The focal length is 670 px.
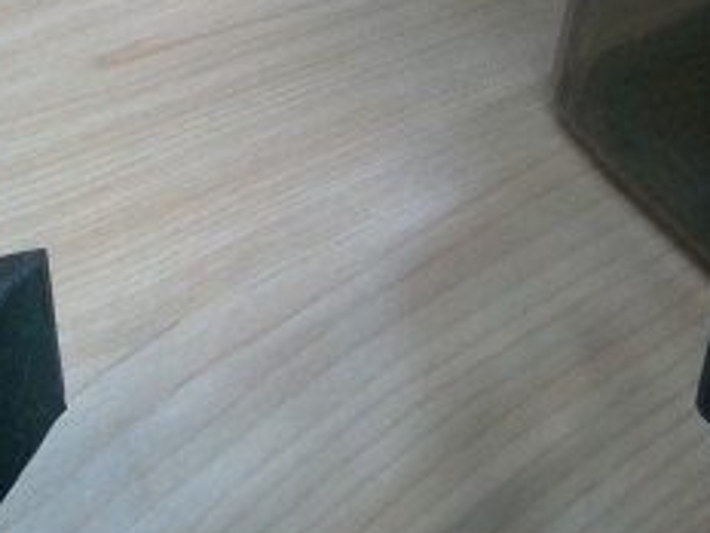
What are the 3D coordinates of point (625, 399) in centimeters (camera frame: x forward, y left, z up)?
(14.5, -5.8, -2.8)

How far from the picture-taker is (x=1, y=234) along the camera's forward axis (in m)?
0.161

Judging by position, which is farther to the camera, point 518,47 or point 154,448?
point 518,47

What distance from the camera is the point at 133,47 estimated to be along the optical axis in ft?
0.653

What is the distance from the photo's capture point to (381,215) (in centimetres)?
16.8

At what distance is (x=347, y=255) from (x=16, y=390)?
0.314ft

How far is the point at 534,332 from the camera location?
0.502 feet

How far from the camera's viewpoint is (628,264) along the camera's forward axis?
0.535 ft

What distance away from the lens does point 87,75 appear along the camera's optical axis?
0.192 meters

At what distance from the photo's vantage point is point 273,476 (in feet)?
0.438

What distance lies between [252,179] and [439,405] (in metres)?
0.075

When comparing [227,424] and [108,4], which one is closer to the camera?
[227,424]

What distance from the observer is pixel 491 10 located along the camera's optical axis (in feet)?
0.699

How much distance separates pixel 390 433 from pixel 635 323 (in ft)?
0.205

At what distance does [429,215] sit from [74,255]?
0.088 meters

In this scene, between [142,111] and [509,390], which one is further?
[142,111]

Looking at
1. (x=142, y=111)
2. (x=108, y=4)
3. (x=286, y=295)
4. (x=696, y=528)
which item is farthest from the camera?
(x=108, y=4)

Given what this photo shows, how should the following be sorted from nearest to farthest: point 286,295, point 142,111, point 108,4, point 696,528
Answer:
point 696,528 < point 286,295 < point 142,111 < point 108,4

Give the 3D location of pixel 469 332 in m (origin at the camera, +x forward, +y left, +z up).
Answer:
(0.152, -0.026, -0.015)

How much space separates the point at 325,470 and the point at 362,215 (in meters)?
0.064

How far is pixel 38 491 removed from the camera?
0.131 m

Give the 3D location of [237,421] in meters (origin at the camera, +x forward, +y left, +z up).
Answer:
(0.139, 0.025, -0.032)

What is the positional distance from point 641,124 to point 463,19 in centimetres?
7.6
